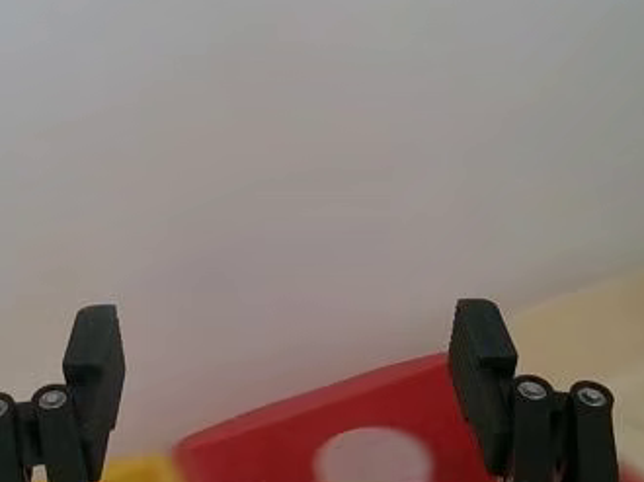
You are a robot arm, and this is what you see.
The z-distance from the camera to the spot at [516, 108] is 508 millimeters.
The spot at [336, 293] lies at roughly 478 millimeters from the camera.
As for the spot at [135, 424] and the spot at [10, 14], the farther away is the spot at [135, 424].
The spot at [276, 340] sits 460 millimeters from the camera.
From the lens, the spot at [387, 371] is about 455 millimeters away.
The camera is separated from the spot at [430, 385] by 456 millimeters.
